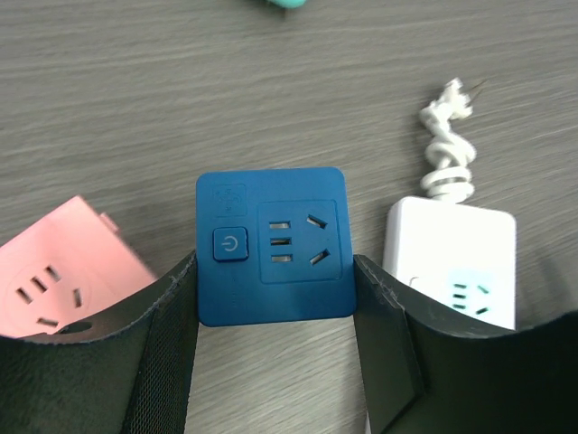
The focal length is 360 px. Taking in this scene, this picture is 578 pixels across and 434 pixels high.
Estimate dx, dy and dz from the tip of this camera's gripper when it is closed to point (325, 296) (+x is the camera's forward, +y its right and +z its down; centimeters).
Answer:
(-1.5, 1.7, 1.1)

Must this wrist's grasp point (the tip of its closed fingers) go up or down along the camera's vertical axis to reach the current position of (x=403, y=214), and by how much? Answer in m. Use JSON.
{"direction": "up", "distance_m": 0.021}

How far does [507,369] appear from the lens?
50 mm

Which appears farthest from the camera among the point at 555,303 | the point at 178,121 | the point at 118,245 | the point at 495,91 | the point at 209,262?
the point at 495,91

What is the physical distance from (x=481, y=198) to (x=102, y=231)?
0.275m

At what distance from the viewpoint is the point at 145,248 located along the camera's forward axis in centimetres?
21.2

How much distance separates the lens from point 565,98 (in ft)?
1.120

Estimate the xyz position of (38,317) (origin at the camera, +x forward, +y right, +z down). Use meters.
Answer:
(0.141, -0.101, 0.040)

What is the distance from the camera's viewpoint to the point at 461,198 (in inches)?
9.92

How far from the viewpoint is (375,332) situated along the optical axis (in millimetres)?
111

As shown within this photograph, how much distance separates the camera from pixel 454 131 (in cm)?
29.5

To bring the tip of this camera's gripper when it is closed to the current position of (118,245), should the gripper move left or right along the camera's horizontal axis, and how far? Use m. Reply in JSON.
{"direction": "left", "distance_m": 0.072}

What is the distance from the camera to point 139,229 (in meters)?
0.213

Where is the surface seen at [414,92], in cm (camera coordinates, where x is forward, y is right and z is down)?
(29.3, 10.4, -10.5)

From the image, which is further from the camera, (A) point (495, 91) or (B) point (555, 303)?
(A) point (495, 91)

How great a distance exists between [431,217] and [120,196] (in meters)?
0.197

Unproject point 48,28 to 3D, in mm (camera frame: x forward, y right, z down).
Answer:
(224, -154, -122)

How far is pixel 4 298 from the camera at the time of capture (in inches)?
5.49

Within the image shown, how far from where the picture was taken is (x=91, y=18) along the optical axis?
0.233m

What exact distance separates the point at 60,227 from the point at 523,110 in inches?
14.64

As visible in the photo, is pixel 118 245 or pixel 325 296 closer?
pixel 325 296

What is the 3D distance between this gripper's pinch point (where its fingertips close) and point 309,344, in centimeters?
10.0

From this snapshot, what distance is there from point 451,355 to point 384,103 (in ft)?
0.830

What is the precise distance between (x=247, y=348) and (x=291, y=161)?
0.416 ft

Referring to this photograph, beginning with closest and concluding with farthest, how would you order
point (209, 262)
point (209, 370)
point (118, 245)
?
point (209, 262) → point (118, 245) → point (209, 370)

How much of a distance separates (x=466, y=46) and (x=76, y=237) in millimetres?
347

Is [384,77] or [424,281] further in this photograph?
[384,77]
